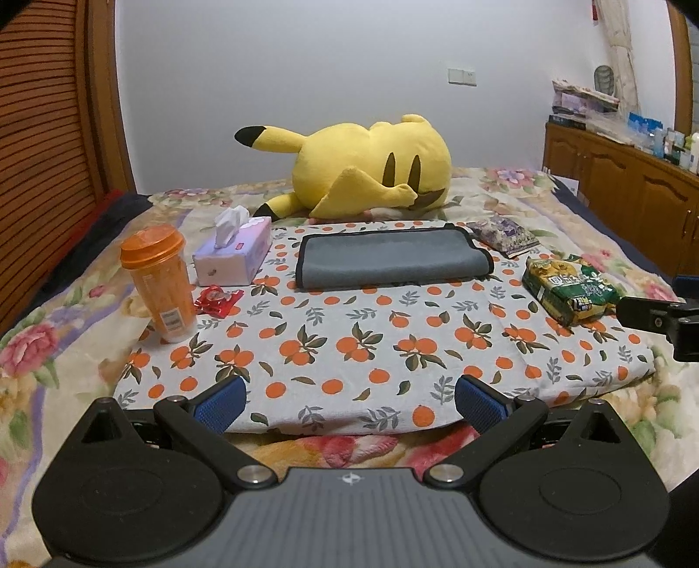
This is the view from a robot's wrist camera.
The range from the camera to point (611,201) is 1.14 m.
The camera sees point (382,50) at a depth of 1.32 m.
From the lens, point (225,341) is about 0.37 m away.
Of point (617,179) and point (118,222), the one sitting further away is point (617,179).
